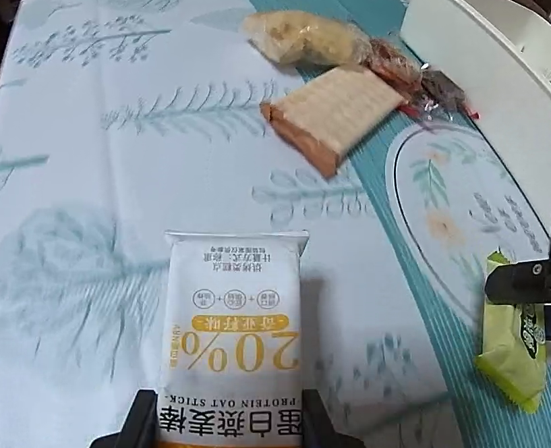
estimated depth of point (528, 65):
26.6 cm
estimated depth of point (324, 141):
25.5 cm
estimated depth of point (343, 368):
18.5 cm
